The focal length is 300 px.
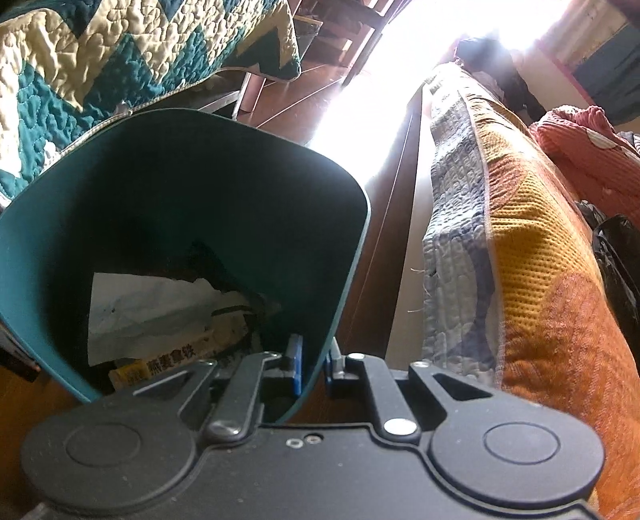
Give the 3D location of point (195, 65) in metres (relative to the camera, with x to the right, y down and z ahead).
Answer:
(-0.191, -0.333, 0.365)

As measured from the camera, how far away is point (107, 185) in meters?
0.189

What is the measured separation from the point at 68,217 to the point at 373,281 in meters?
0.512

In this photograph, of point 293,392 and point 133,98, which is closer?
point 293,392

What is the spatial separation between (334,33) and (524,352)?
1771mm

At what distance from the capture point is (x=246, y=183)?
0.751 ft

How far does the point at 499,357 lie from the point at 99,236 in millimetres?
317

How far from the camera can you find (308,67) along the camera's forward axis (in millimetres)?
1172

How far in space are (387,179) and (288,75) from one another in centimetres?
41.8

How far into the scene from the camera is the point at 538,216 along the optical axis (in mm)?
192

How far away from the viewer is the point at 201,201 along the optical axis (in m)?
0.248

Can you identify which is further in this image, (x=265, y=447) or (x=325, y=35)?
(x=325, y=35)

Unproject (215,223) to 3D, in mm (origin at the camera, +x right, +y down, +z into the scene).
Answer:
(-91, -45, 260)

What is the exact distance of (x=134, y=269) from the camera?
0.254 m

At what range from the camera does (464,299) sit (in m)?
0.221

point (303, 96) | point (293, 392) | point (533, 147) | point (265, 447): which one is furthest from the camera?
point (303, 96)

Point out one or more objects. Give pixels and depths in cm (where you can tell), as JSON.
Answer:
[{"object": "teal-and-cream quilt", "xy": [100, 60]}, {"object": "teal bin", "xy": [180, 208], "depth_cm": 25.1}, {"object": "yellow printed wrapper", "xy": [160, 364]}]

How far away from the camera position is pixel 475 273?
222 mm
